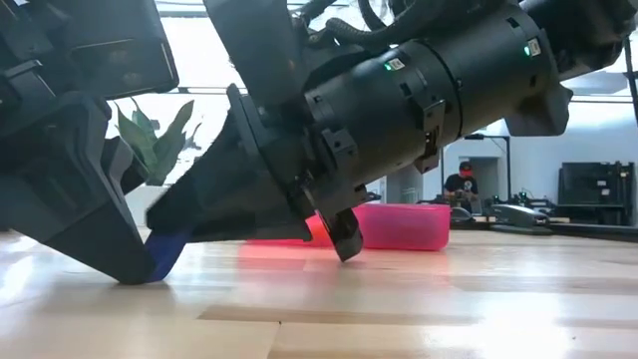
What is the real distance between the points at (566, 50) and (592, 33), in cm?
1.4
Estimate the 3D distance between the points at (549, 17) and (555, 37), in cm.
1.1
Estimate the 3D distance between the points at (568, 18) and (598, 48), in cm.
2.7
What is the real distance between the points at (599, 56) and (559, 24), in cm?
3.5
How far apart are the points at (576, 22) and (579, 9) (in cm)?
0.6
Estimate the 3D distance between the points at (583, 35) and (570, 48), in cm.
1.1
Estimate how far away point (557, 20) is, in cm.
16.8
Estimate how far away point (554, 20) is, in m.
0.17
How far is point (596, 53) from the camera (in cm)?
17.9
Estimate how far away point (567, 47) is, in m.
0.17
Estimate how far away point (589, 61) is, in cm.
17.4
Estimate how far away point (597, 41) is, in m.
0.17
